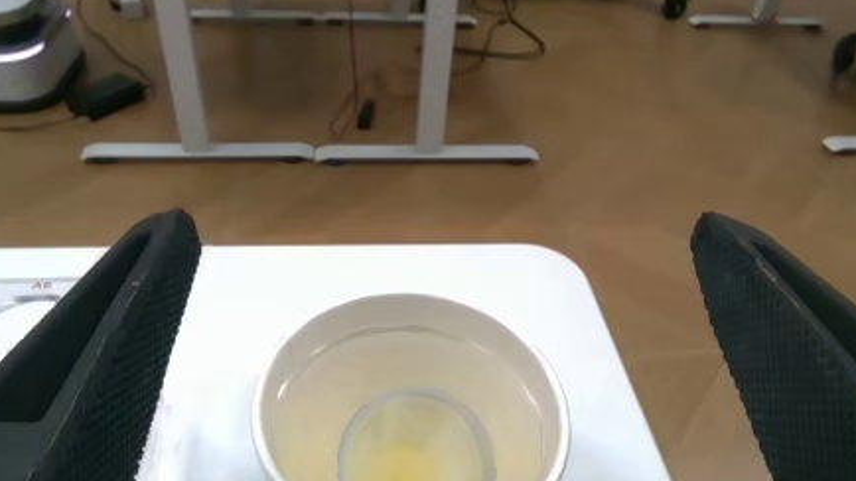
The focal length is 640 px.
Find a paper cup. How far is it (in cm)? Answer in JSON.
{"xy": [399, 342], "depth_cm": 18.3}
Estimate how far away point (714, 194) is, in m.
1.648
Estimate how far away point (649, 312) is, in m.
1.313
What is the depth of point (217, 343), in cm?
28.7
